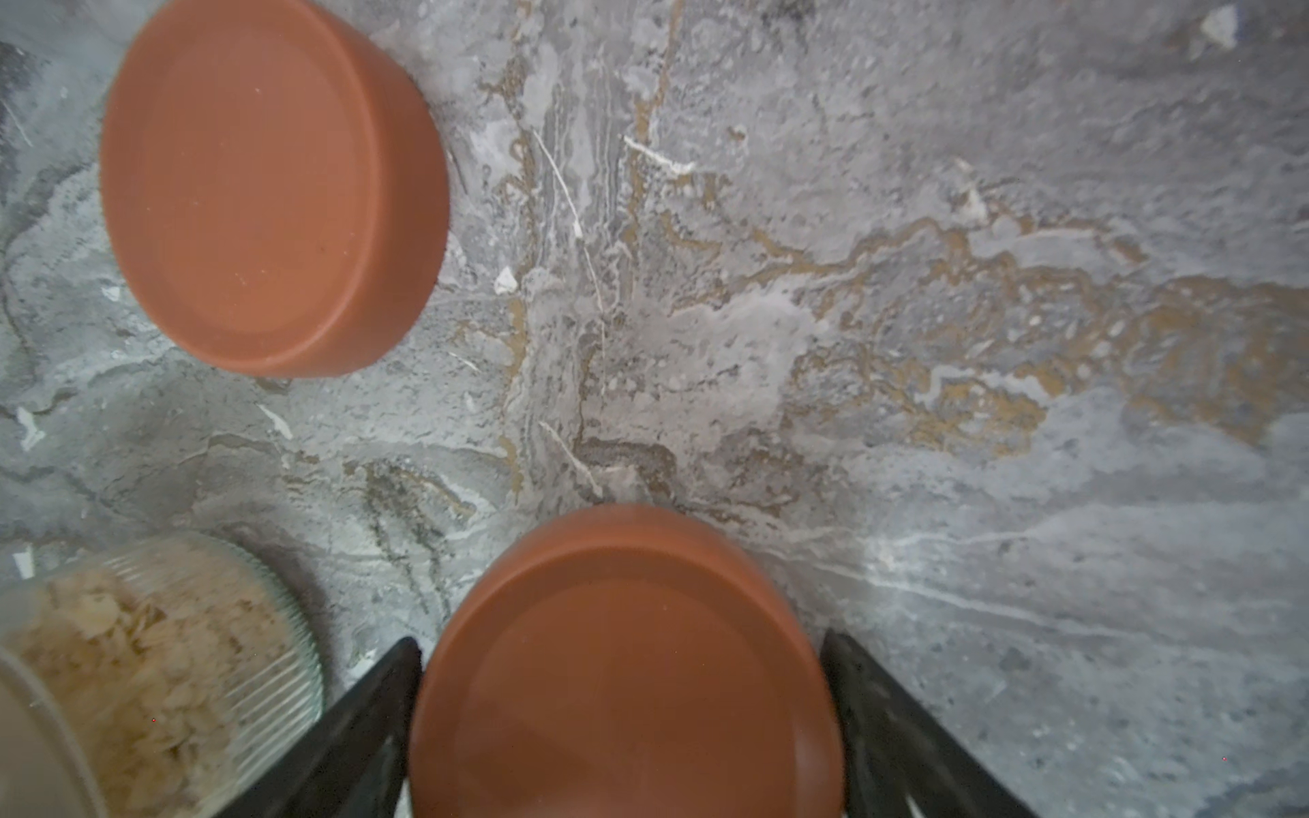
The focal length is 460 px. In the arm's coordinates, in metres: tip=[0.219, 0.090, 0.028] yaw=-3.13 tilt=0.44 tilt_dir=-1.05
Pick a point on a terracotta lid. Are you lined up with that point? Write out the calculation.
Terracotta lid: at (624, 695)
Where the gripper would land: (631, 664)
Gap right in the picture ≈ 0.002 m
Gap up in the picture ≈ 0.004 m
Picture right, in the arm's axes = (cos(yaw), sin(yaw)) = (cos(-3.13), sin(-3.13)) = (-1.000, -0.012)
Picture up, in the arm's axes = (-sin(yaw), cos(yaw)) = (0.012, -1.000)
Move = gap right · picture right + gap up · picture up = 0.002 · (-1.000, -0.012) + 0.004 · (0.012, -1.000) = (-0.002, -0.004) m
Target = tip + move = (0.219, 0.090) + (-0.002, -0.004) = (0.217, 0.086) m
Distance to move = √((-0.002)² + (-0.004)²) = 0.004 m
Lined up (within 0.02 m)? 0.004 < 0.02, so yes
